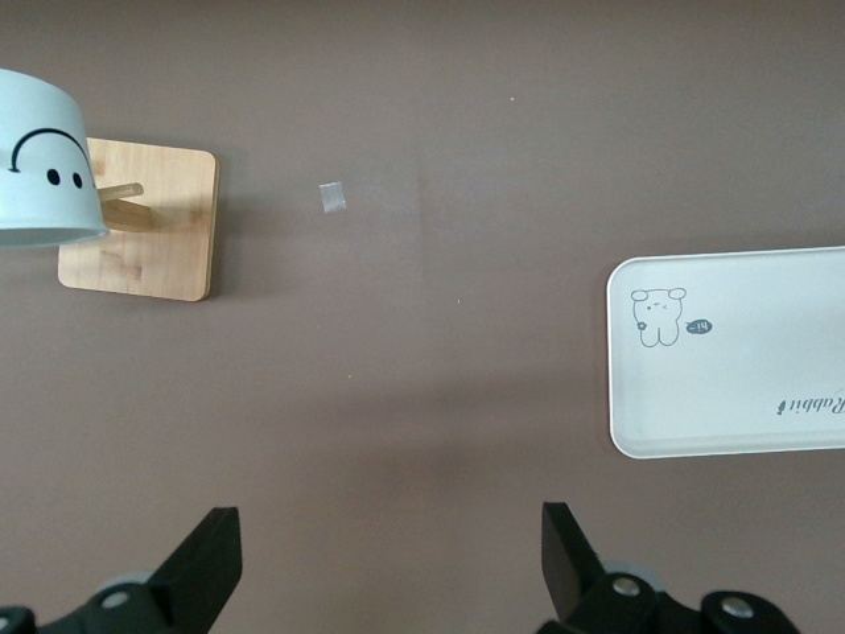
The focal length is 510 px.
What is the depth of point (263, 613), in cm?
58.1
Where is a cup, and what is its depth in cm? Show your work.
Position in the image: (46, 159)
Opposite edges: (53, 86), (53, 245)
Span in pixels = 245 - 86 = 159 px
Physical span: about 9.7 cm
Distance from the camera = focal length * physical span / span in pixels = 510 * 9.7 / 159 = 31.1 cm
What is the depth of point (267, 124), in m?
0.540
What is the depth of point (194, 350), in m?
0.560
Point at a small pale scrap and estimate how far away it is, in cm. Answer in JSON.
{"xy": [336, 197], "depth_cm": 54.6}
